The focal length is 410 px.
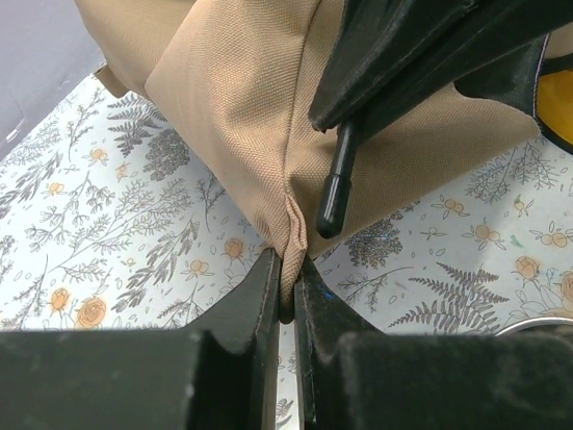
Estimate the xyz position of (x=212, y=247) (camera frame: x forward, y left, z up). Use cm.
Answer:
(38.5, 6.9, -3.0)

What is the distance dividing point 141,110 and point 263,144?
40.1 centimetres

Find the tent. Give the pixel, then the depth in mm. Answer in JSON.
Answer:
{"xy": [290, 224], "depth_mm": 124}

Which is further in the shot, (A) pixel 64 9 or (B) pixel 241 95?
(A) pixel 64 9

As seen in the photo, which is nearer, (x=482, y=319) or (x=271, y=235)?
(x=271, y=235)

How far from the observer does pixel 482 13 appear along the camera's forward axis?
84 mm

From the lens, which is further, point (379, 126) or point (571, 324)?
point (571, 324)

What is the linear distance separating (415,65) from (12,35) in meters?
0.52

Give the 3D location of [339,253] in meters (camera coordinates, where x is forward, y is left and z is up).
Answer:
(0.362, -0.047, -0.034)

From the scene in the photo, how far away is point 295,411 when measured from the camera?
0.31 m

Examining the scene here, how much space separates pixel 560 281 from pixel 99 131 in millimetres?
490

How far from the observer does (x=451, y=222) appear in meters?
0.36

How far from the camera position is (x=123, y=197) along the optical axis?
42.9cm

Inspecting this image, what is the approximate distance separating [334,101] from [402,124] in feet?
0.12

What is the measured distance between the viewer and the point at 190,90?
0.15 m

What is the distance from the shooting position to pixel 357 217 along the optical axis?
140mm

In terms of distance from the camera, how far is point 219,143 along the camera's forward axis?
0.451 ft

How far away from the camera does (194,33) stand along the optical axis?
14.6 cm
